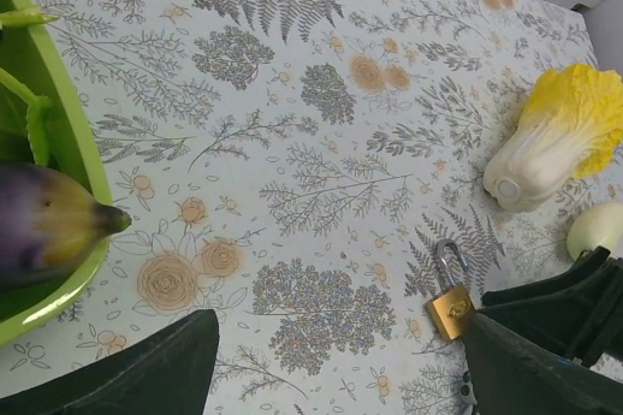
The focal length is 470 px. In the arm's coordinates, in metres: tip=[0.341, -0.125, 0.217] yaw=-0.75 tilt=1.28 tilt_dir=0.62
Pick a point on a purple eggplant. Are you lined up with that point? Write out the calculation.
Purple eggplant: pixel (36, 224)
Going straight down, the gripper lands at: (176, 377)
Error right in the image ≈ -0.089 m
Error up in the image ≈ 0.044 m
Image right, in the arm's axes = (cos(yaw), sin(yaw)) = (cos(-0.75), sin(-0.75)) = (0.732, -0.682)
Image up, in the arm's axes = (-sin(yaw), cos(yaw)) = (0.682, 0.732)
Move = error right · image right + error up · image up = -0.089 · (0.732, -0.682) + 0.044 · (0.682, 0.732) = (-0.035, 0.093) m
New position = tip + move = (0.341, -0.125) + (-0.035, 0.093) = (0.306, -0.032) m
Distance to move = √((-0.035)² + 0.093²) = 0.099 m
Lined up (within 0.02 m)? 0.099 ≥ 0.02, so no
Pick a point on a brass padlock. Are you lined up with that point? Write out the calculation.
Brass padlock: pixel (451, 308)
Going straight down, the gripper lands at: (176, 377)
Error right in the image ≈ 0.234 m
Error up in the image ≈ 0.074 m
Image right, in the arm's axes = (cos(yaw), sin(yaw)) = (cos(-0.75), sin(-0.75)) = (0.732, -0.682)
Image up, in the arm's axes = (-sin(yaw), cos(yaw)) = (0.682, 0.732)
Move = error right · image right + error up · image up = 0.234 · (0.732, -0.682) + 0.074 · (0.682, 0.732) = (0.222, -0.105) m
New position = tip + move = (0.341, -0.125) + (0.222, -0.105) = (0.563, -0.230) m
Distance to move = √(0.222² + (-0.105)²) = 0.246 m
Lined up (within 0.02 m)? 0.246 ≥ 0.02, so no
